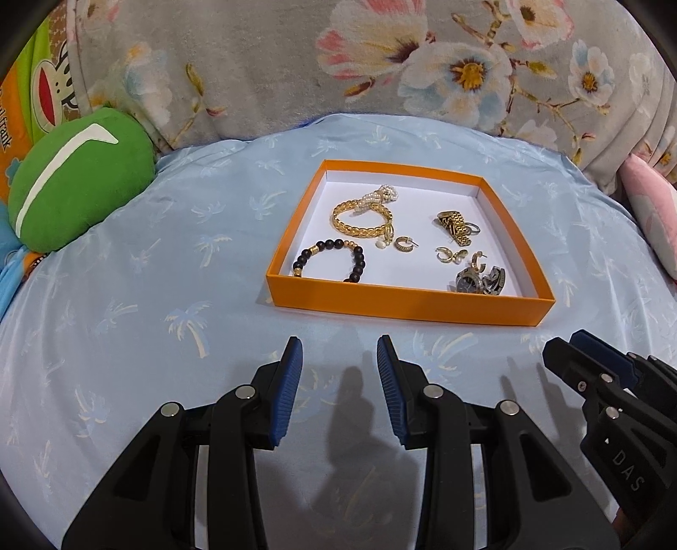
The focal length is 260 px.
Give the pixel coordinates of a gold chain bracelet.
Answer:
(362, 220)

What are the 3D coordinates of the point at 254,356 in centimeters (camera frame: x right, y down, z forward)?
(-5.2, 5.1, 15.2)

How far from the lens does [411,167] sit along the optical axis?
29.1 centimetres

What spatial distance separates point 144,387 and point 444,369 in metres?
0.20

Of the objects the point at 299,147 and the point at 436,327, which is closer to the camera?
the point at 436,327

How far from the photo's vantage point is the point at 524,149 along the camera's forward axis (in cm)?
38.9

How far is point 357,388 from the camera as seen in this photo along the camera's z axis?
138 mm

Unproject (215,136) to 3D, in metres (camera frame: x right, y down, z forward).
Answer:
(-0.234, -0.264, 0.405)

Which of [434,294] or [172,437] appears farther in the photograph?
[434,294]

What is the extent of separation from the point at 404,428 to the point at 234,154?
0.41 m

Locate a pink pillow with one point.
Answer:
(656, 212)

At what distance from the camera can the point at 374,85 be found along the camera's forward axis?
35.6 centimetres

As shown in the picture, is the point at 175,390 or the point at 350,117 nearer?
the point at 175,390

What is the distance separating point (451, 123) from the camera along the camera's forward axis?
398mm

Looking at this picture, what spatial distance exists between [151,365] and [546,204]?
1.597 ft

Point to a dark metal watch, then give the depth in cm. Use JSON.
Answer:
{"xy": [476, 282], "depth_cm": 17.0}

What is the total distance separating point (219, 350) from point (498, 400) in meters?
0.18

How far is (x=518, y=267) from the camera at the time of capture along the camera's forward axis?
0.20 metres

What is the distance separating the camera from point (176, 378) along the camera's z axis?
136 mm

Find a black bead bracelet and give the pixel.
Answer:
(334,260)

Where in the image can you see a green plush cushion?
(76, 186)

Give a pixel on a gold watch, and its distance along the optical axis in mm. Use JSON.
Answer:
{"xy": [455, 224], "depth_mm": 233}

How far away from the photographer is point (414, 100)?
1.225 feet
